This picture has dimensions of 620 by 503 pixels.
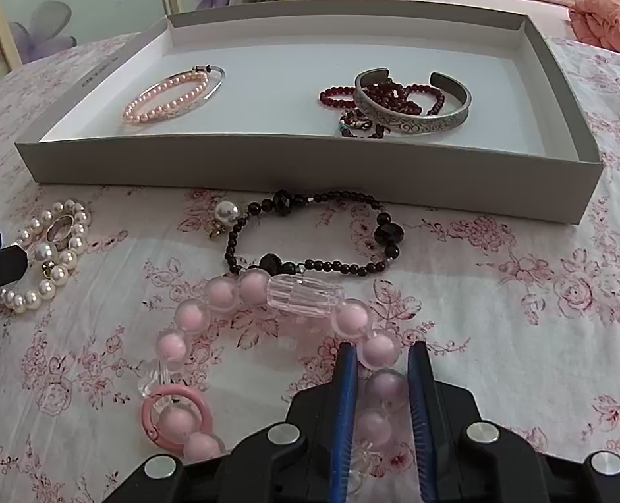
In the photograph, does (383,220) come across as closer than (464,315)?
No

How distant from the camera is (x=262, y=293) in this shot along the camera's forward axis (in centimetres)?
13.8

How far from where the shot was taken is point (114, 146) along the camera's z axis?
7.16 inches

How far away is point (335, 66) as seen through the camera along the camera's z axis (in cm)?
26.4

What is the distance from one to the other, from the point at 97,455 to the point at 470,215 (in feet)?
0.571

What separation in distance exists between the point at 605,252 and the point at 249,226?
154mm

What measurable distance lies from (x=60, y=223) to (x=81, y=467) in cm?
13.5

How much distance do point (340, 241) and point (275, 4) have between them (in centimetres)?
25.4

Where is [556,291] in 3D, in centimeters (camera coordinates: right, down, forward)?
(9.1, 1.5, 13.1)

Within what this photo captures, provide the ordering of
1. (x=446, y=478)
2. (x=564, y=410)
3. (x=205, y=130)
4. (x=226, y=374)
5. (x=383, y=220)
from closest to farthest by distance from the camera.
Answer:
1. (x=446, y=478)
2. (x=564, y=410)
3. (x=226, y=374)
4. (x=383, y=220)
5. (x=205, y=130)

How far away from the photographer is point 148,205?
195 millimetres

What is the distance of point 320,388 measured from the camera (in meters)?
0.097

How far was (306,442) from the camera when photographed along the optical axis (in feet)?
0.254

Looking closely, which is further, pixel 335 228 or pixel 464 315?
pixel 335 228

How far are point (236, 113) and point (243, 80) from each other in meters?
0.046

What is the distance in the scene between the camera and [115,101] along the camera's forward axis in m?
0.285

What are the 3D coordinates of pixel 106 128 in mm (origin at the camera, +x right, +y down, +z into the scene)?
(-149, -86, 256)

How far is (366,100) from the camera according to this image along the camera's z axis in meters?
0.200

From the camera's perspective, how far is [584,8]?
3.087ft

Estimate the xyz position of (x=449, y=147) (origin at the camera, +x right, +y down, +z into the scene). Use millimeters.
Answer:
(49, -38, 138)

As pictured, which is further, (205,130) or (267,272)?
(205,130)

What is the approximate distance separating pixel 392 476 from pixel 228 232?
11.7 centimetres

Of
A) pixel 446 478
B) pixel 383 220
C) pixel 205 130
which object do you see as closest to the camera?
pixel 446 478
